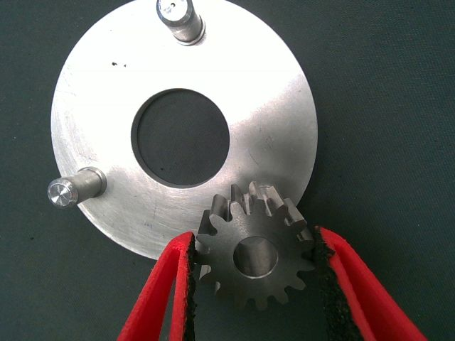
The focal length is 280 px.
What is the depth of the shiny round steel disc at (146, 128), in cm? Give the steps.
Actual span ≈ 13.0 cm
Edges: (58, 164), (300, 67)
Apparent span = √((300 - 58)² + (164 - 67)²) = 261 px
Distance = focal length × actual span / apparent span = 280 × 13.0 / 261 = 13.9 cm
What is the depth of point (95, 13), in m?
0.134
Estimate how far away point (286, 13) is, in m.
0.129
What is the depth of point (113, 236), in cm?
14.7
